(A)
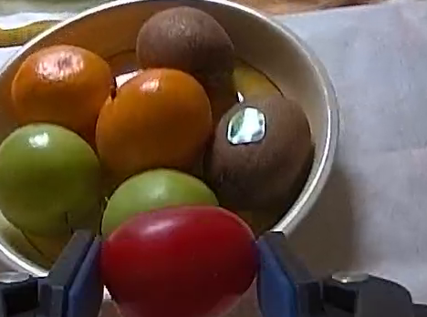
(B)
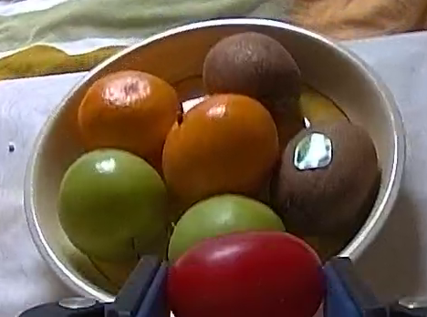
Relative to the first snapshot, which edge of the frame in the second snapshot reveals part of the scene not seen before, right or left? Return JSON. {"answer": "left"}
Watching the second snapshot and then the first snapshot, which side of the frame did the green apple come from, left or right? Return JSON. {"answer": "right"}
